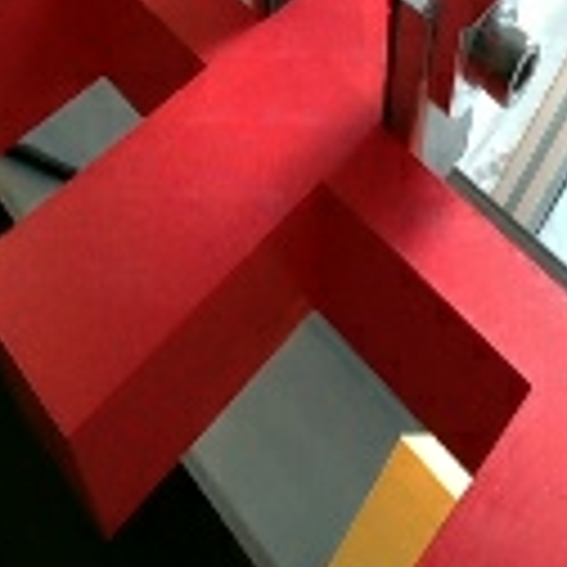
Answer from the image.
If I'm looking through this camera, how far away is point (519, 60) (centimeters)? 11.2 cm
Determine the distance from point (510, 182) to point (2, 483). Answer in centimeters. 54.7 cm
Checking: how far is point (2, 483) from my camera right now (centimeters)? 15.6 cm
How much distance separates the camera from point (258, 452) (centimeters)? 30.9 cm
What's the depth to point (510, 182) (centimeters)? 62.3 cm
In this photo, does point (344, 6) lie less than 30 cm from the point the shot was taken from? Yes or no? yes
